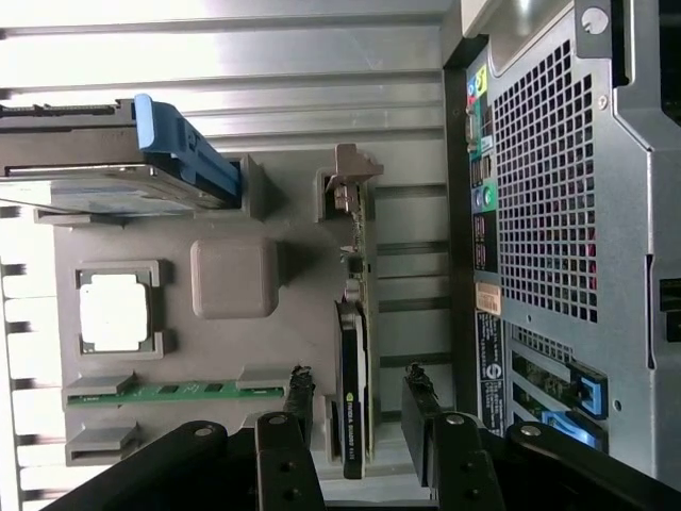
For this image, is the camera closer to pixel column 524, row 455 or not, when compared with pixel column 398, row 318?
yep
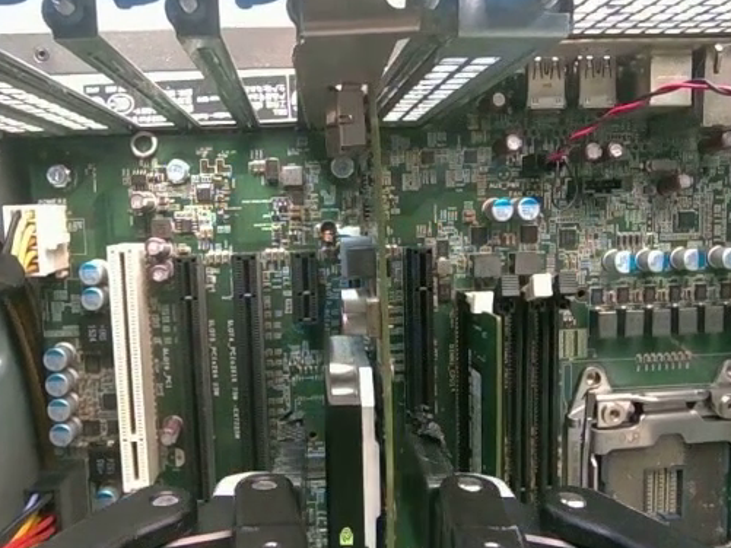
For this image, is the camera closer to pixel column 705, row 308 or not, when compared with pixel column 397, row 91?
nope
